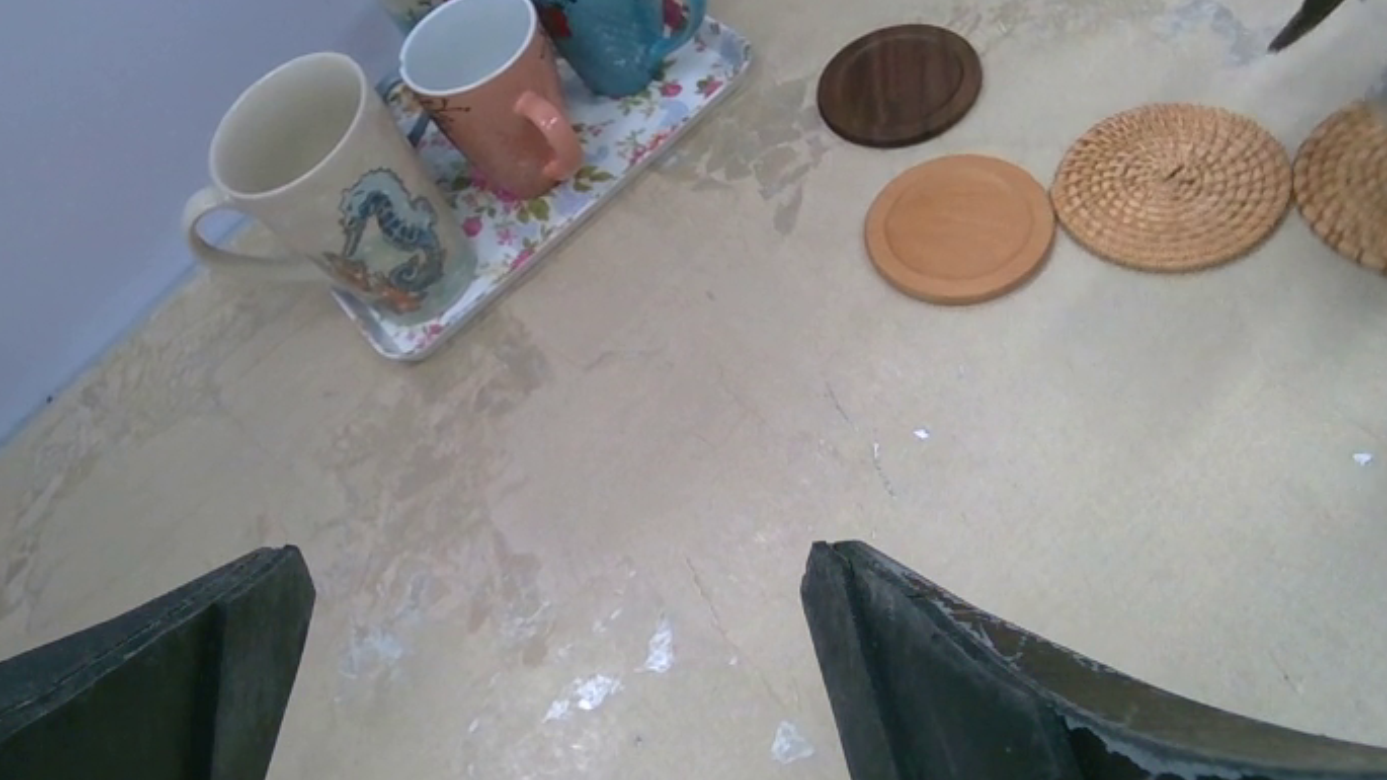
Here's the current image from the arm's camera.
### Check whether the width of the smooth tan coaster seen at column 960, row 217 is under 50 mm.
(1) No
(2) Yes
1

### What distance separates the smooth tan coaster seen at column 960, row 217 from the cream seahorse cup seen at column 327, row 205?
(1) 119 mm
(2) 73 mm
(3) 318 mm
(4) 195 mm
3

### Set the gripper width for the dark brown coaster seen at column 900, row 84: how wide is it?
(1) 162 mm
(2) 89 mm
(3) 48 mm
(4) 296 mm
2

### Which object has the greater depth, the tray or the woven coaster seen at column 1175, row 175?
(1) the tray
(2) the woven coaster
1

